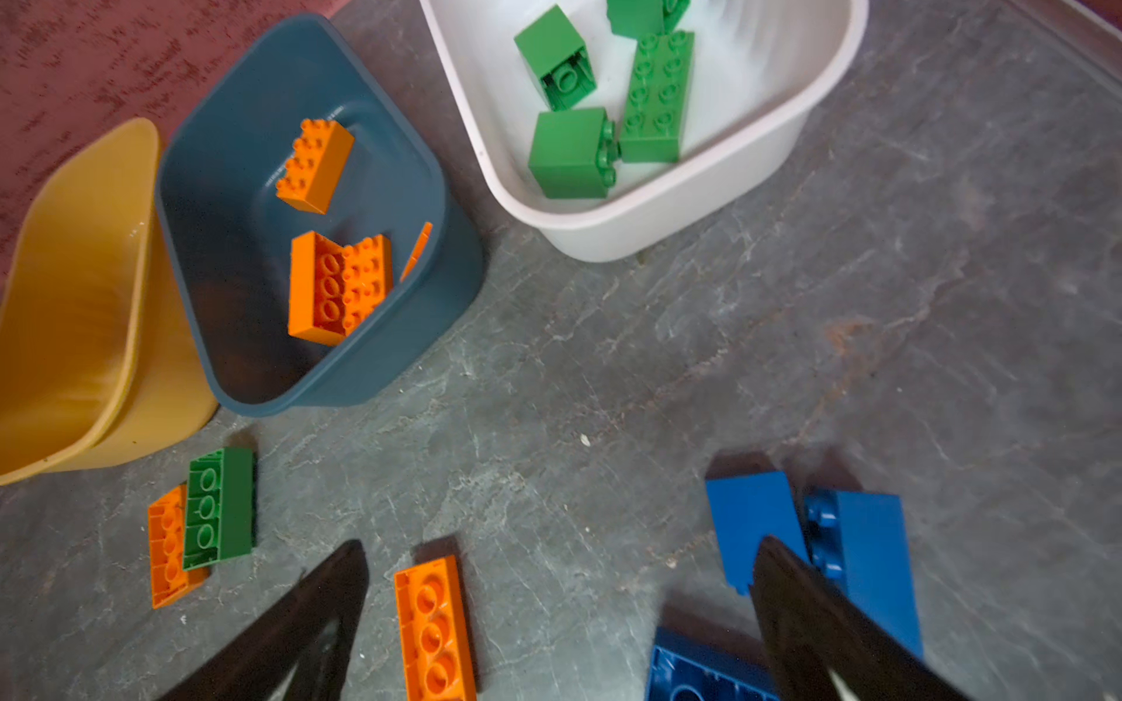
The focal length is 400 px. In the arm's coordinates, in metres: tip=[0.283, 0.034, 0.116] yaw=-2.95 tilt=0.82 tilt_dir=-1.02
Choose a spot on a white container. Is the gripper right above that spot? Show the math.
White container: pixel (773, 52)
Going straight down, the gripper lands at: (628, 515)
Error right in the picture: about 0.091 m
Error up in the picture: about 0.213 m
Picture right, in the arm's axes = (cos(yaw), sin(yaw)) = (cos(-2.95), sin(-2.95)) = (-0.982, -0.190)
Picture up, in the arm's axes = (-sin(yaw), cos(yaw)) = (0.190, -0.982)
Move = error right * picture right + error up * picture up = 0.091 * (-0.982, -0.190) + 0.213 * (0.190, -0.982) = (-0.049, -0.226) m
New position = tip + move = (0.283, 0.034) + (-0.049, -0.226) = (0.234, -0.192) m
Distance to move = sqrt((-0.049)^2 + (-0.226)^2) = 0.231 m
Lined up (within 0.02 m)? 0.231 >= 0.02, so no
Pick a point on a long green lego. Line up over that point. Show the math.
Long green lego: pixel (664, 54)
Going straight down, the gripper lands at: (628, 515)
Error right in the picture: about 0.039 m
Error up in the picture: about 0.225 m
Picture right, in the arm's axes = (cos(yaw), sin(yaw)) = (cos(-2.95), sin(-2.95)) = (-0.982, -0.190)
Picture up, in the arm's axes = (-sin(yaw), cos(yaw)) = (0.190, -0.982)
Move = error right * picture right + error up * picture up = 0.039 * (-0.982, -0.190) + 0.225 * (0.190, -0.982) = (0.004, -0.228) m
New position = tip + move = (0.283, 0.034) + (0.004, -0.228) = (0.287, -0.194) m
Distance to move = sqrt(0.004^2 + (-0.228)^2) = 0.228 m
Already lined up (within 0.02 m)? 0.228 >= 0.02, so no
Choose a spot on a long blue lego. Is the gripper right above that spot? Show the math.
Long blue lego: pixel (695, 673)
Going straight down, the gripper lands at: (628, 515)
Error right in the picture: about 0.026 m
Error up in the picture: about -0.052 m
Picture right, in the arm's axes = (cos(yaw), sin(yaw)) = (cos(-2.95), sin(-2.95)) = (-0.982, -0.190)
Picture up, in the arm's axes = (-sin(yaw), cos(yaw)) = (0.190, -0.982)
Move = error right * picture right + error up * picture up = 0.026 * (-0.982, -0.190) + (-0.052) * (0.190, -0.982) = (-0.035, 0.046) m
New position = tip + move = (0.283, 0.034) + (-0.035, 0.046) = (0.248, 0.080) m
Distance to move = sqrt((-0.035)^2 + 0.046^2) = 0.058 m
Lined up (within 0.02 m)? 0.058 >= 0.02, so no
